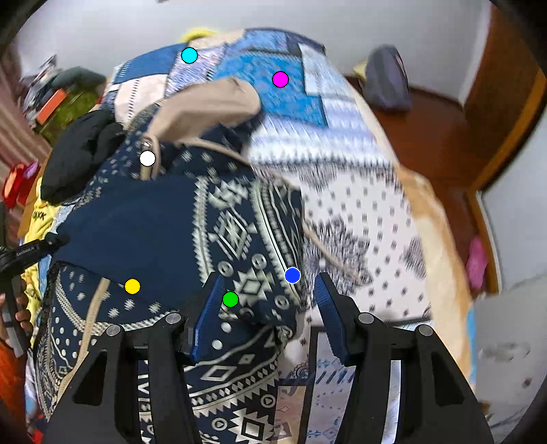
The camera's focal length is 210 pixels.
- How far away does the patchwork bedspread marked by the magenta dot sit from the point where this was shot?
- 38.6 centimetres
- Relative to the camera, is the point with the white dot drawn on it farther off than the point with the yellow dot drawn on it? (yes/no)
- yes
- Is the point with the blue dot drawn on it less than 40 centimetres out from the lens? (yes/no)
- yes
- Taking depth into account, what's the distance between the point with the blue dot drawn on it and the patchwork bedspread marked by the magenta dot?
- 42.6 centimetres
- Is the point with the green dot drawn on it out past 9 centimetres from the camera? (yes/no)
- yes
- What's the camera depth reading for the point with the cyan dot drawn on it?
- 47.3 centimetres
